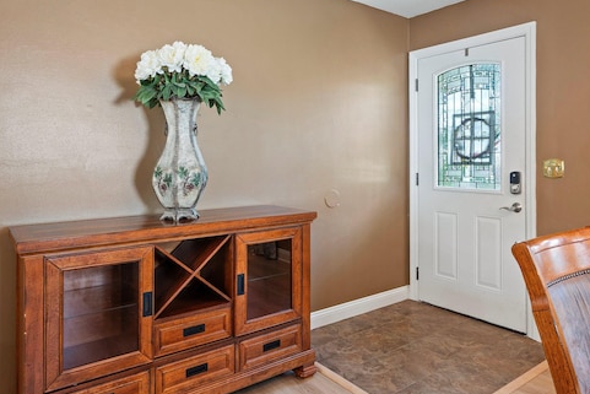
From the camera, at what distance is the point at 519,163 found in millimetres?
2837

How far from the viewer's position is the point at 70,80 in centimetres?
220

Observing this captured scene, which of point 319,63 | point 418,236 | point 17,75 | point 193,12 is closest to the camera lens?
point 17,75

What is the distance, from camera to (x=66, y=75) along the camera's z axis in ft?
7.20

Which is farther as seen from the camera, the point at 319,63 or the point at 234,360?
the point at 319,63

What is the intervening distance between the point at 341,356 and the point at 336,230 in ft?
2.97

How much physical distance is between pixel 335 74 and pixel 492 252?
5.76 feet

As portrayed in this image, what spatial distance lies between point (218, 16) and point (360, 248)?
1.95m

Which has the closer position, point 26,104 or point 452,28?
point 26,104

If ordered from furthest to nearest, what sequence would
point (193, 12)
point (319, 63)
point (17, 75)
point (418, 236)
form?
point (418, 236)
point (319, 63)
point (193, 12)
point (17, 75)

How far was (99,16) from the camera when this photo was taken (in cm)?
225

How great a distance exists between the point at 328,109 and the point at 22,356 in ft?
7.31

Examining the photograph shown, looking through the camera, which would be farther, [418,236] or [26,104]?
[418,236]

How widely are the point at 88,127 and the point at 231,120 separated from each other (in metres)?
0.78

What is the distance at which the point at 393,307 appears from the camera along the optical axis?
351 cm

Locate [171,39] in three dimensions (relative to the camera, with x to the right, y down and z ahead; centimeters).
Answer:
(-70, -90, 246)

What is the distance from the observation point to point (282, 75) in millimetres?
2866

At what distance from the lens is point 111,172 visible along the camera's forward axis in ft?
7.65

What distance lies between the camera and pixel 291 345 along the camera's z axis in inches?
96.7

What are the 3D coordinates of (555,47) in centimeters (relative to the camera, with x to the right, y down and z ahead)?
(170, -97, 259)

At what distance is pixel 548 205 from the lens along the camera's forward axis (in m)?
2.70

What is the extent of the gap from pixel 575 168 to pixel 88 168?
2.83 meters

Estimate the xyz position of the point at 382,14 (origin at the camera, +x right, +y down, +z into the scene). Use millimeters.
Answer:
(711, -1489, 3343)
